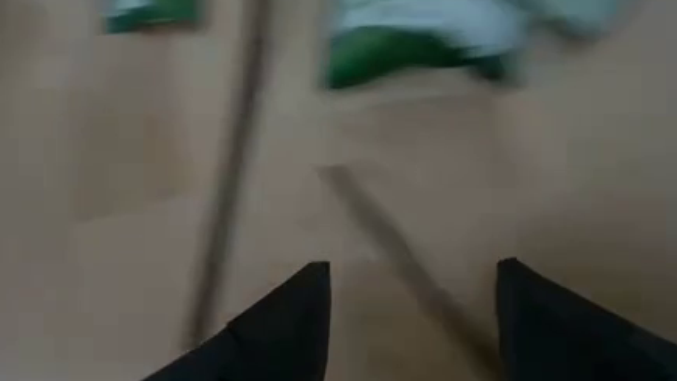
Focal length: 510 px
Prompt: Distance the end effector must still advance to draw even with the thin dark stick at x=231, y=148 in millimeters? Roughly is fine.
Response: Roughly 31 mm.

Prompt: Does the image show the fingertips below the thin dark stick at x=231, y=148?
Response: Yes.

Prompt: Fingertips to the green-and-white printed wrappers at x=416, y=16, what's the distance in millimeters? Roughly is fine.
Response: Roughly 59 mm.

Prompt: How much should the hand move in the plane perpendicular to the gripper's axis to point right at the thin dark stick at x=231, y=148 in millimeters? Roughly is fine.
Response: Left by 47 mm; up by 23 mm.

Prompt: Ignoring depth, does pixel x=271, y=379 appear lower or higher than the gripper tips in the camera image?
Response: Lower.

